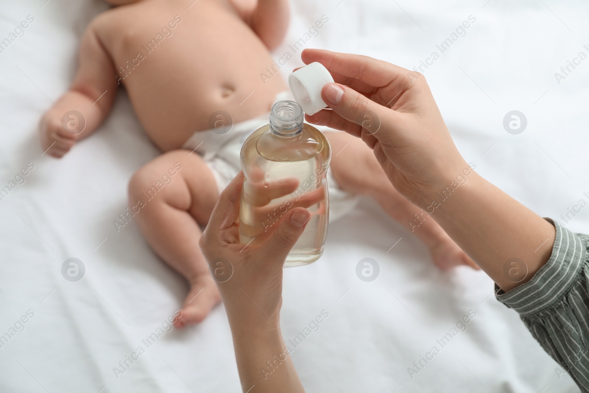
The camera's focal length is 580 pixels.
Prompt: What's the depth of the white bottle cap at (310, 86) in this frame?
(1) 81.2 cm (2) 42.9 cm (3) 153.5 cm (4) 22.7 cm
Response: (2) 42.9 cm

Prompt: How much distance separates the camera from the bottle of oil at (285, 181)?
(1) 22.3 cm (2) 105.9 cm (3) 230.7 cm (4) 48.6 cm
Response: (4) 48.6 cm

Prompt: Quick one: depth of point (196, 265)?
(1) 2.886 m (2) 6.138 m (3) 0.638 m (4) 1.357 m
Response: (3) 0.638 m

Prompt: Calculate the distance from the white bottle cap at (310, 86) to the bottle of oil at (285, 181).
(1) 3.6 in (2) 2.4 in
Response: (1) 3.6 in

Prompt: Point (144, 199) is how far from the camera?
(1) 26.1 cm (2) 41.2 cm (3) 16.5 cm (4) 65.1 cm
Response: (4) 65.1 cm

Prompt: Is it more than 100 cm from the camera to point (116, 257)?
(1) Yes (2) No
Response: (2) No

